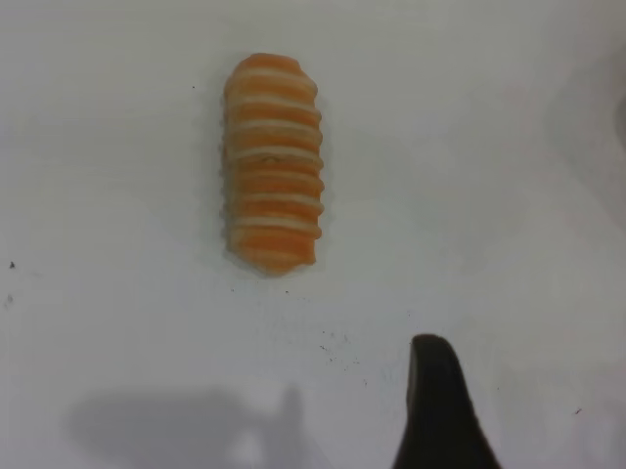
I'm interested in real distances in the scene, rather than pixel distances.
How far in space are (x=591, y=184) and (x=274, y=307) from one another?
261mm

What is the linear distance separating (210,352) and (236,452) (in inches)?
2.40

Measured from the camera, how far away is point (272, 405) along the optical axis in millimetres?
368

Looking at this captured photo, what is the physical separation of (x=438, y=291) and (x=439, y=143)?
11.2 centimetres

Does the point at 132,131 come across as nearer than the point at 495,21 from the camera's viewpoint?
Yes

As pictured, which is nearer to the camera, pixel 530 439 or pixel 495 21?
pixel 530 439

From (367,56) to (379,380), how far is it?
237 millimetres

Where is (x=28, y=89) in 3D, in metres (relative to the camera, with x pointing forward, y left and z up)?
(0.391, 0.188, 0.099)

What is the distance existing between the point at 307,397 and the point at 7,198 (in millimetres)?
221

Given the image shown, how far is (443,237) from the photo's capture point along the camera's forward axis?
42.2cm

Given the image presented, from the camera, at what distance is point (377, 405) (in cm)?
38.1

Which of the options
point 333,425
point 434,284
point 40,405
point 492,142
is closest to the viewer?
point 40,405

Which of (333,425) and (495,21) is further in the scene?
(495,21)

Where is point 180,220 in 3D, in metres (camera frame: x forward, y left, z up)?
(0.388, 0.090, 0.014)

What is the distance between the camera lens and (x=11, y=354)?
0.347m

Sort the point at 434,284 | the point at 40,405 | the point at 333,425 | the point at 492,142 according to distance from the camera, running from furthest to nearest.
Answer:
the point at 492,142
the point at 434,284
the point at 333,425
the point at 40,405

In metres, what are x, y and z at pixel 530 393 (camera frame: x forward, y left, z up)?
(0.404, -0.141, -0.102)

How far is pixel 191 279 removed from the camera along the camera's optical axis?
37.9 centimetres

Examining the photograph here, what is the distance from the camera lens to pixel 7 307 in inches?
13.90

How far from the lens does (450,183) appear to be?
435 mm

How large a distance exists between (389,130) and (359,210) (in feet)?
0.222

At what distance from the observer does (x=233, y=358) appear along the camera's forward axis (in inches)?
14.60

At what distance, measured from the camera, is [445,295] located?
1.347ft
